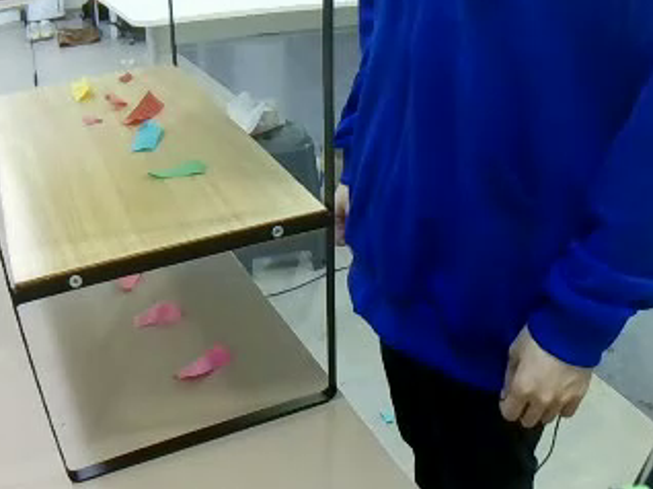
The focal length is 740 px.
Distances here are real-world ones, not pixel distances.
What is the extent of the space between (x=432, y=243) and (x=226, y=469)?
295mm

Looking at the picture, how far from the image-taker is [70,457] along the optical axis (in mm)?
503

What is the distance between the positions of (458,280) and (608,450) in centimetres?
112.5

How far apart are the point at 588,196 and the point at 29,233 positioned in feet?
1.356

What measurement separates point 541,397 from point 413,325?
18.5 cm

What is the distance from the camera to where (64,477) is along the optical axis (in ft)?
1.590

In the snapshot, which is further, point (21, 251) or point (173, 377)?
point (173, 377)

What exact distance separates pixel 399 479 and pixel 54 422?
0.874ft

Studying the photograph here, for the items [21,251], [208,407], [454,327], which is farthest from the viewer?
[454,327]

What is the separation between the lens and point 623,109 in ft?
1.759

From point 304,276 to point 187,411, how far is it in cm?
181.2

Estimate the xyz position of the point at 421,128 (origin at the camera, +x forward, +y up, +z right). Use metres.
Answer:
(0.630, 0.101, 0.081)

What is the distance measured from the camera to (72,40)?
495.2 cm

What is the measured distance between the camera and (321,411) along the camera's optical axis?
21.65 inches

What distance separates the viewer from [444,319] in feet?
2.328

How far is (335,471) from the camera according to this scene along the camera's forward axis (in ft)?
1.619

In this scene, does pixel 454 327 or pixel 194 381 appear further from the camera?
pixel 454 327

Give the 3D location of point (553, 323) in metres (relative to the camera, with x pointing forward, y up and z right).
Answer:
(0.572, -0.062, 0.181)

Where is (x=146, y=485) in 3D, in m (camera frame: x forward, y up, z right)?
(0.480, -0.163, -0.125)

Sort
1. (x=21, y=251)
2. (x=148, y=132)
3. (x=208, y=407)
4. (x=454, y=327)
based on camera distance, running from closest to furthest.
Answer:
1. (x=21, y=251)
2. (x=208, y=407)
3. (x=148, y=132)
4. (x=454, y=327)

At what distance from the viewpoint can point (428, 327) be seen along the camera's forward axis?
730 mm

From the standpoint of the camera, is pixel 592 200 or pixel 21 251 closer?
pixel 21 251

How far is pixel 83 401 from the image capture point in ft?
1.822
